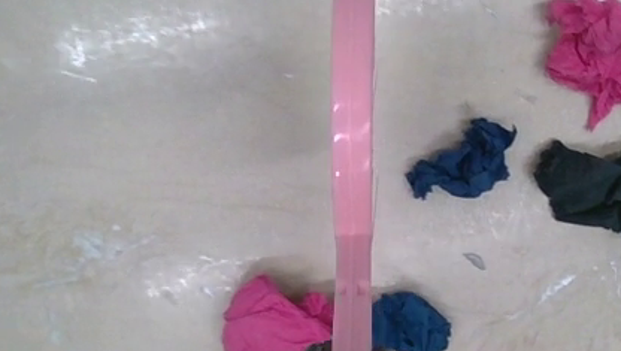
Checking: how far is the spot at pixel (481, 233) from my camera right now? Reply in plain English.
The depth is 34.1 centimeters.

Checking: how far is the spot at pixel (457, 179) from my camera right now? Reply in plain English.
The depth is 32.0 centimeters.

Checking: how far is the spot at pixel (420, 339) from my camera right now? Reply in plain English.
The depth is 33.2 centimeters.

Checking: how far is the spot at pixel (170, 123) from my camera right now? Reply in plain English.
The depth is 33.7 centimeters.

Checking: how far is the spot at pixel (0, 269) from my camera right now? Reply in plain English.
The depth is 35.8 centimeters.

Checking: how far is the spot at pixel (154, 266) from my camera right now? Reply in plain English.
The depth is 35.3 centimeters.

How far does the spot at pixel (190, 305) lie from the point of view of this shot? Reply in plain English.
The camera is 35.7 centimeters from the spot at pixel (190, 305).

